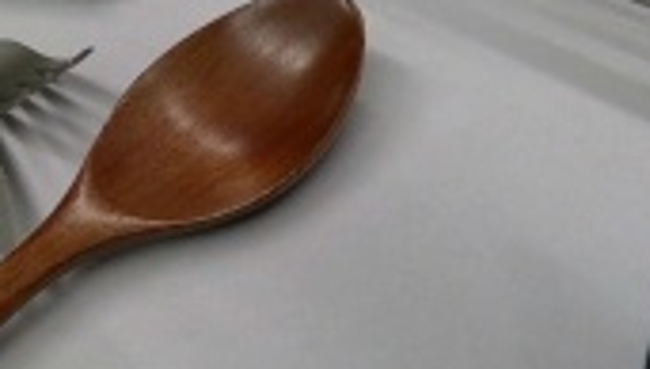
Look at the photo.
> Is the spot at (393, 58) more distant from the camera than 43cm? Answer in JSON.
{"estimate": false}
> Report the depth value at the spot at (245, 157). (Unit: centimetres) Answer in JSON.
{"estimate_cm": 16.1}
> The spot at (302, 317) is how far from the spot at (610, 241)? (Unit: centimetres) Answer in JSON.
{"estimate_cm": 5.6}
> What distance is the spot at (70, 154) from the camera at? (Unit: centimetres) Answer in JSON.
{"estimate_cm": 17.6}
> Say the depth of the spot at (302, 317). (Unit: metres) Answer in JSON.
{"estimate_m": 0.149}
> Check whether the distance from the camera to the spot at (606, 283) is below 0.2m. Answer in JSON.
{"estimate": true}
